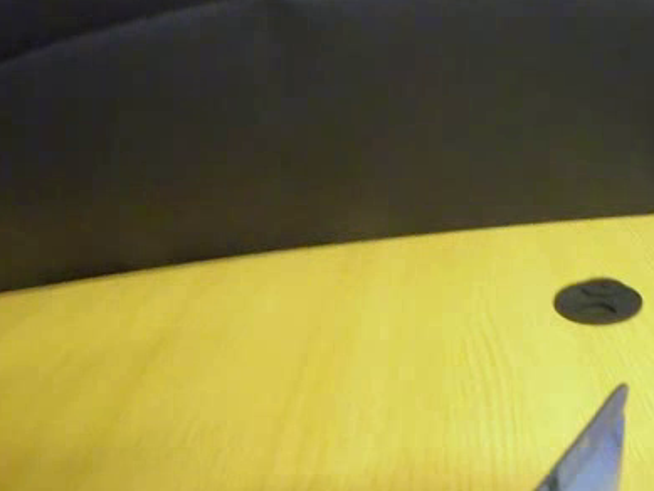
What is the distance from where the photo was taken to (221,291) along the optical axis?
43.1cm

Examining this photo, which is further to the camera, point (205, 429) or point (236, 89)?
point (236, 89)

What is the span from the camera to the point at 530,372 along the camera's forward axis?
0.254 metres

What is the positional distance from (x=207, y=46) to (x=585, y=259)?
1.076 feet

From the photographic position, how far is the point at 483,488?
0.192 meters

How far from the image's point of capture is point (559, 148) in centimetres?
38.0

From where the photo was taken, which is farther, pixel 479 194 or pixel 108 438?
pixel 479 194

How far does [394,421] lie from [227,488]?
0.297 feet

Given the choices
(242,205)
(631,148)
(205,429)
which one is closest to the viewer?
(205,429)

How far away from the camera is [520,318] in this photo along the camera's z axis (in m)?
0.303

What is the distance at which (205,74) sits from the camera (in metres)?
0.377

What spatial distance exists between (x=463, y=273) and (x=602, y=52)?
212 millimetres

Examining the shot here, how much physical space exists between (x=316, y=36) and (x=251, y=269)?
8.46 inches

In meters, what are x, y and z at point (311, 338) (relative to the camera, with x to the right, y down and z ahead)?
(-0.011, 0.065, 0.336)

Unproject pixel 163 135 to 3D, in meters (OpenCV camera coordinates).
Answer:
(-0.134, -0.098, 0.408)

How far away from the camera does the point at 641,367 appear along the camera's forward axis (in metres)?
0.231

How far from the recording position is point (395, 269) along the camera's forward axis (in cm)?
40.0

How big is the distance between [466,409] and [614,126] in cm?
27.6

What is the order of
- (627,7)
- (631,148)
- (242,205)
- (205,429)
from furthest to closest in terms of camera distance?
(242,205) → (631,148) → (627,7) → (205,429)

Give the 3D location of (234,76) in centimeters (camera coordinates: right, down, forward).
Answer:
(-7.6, -13.8, 37.7)

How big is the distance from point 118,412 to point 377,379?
169 mm

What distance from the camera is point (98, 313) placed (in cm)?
45.0

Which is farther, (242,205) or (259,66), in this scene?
(242,205)
